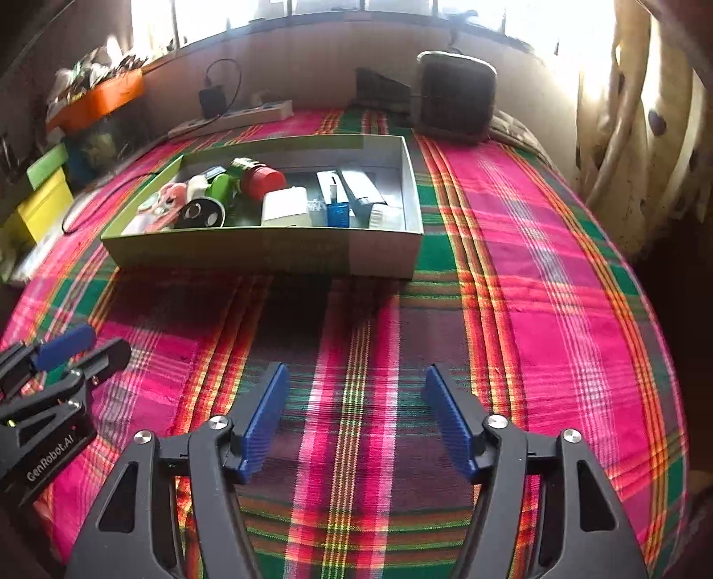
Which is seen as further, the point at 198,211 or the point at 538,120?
the point at 538,120

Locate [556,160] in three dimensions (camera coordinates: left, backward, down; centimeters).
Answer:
(-44.4, -42.5, -30.5)

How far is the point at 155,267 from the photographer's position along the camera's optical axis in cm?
16.6

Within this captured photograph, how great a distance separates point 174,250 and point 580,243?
33.5 cm

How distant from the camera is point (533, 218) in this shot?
0.683 feet

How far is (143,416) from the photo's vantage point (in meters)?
0.103

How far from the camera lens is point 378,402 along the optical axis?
0.116 metres

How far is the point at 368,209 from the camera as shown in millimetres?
190

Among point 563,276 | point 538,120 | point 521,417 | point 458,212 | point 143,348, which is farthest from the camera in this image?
point 538,120

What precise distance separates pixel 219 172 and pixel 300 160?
80 mm

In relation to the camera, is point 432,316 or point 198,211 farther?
point 198,211

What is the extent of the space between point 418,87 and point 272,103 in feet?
0.948

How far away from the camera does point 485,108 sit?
0.271m

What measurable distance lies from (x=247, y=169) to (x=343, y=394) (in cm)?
18.4

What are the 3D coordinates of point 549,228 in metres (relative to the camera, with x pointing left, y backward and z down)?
(-0.181, -0.201, -0.066)

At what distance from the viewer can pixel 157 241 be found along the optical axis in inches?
5.66

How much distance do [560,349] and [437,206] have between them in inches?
5.73

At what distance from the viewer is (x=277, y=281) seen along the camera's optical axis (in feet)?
0.523

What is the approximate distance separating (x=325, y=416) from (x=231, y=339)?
0.065 metres

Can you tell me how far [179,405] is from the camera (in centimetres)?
11.0

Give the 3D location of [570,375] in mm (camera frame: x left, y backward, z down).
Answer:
(-123, -117, 44)

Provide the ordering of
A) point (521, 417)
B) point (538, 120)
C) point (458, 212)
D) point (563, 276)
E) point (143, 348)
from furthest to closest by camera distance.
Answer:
1. point (538, 120)
2. point (458, 212)
3. point (563, 276)
4. point (143, 348)
5. point (521, 417)

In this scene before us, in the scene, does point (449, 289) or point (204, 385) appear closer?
point (204, 385)
